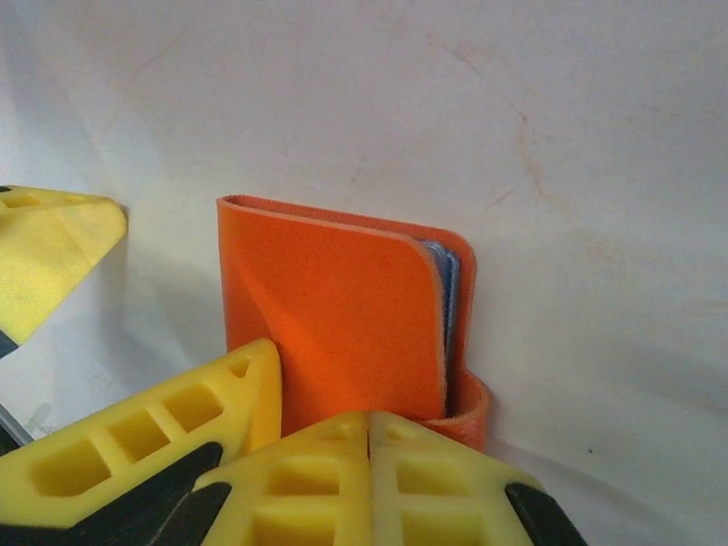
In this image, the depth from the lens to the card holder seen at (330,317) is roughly 10.5 cm.
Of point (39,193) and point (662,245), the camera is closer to point (662,245).
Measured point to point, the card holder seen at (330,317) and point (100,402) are 18.9 cm apart.
